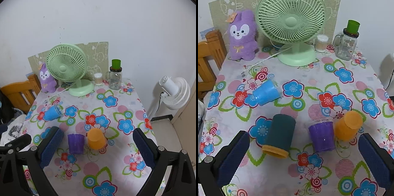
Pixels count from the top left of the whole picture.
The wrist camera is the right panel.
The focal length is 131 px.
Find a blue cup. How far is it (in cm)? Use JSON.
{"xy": [266, 93], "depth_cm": 37.5}
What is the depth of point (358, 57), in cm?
61.5
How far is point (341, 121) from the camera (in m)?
0.32
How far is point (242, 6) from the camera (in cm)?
42.4
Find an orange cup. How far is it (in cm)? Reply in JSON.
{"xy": [347, 126], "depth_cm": 29.8}
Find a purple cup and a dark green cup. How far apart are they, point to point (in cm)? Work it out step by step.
Purple cup: pixel (322, 136), depth ~ 30.1 cm
Dark green cup: pixel (280, 135), depth ~ 30.3 cm
Gap across the image ~ 10.0 cm
Depth gap = 30.3 - 30.1 = 0.2 cm
Distance = sqrt(gap across the image**2 + depth gap**2) = sqrt(10.0**2 + 0.2**2) = 10.0 cm
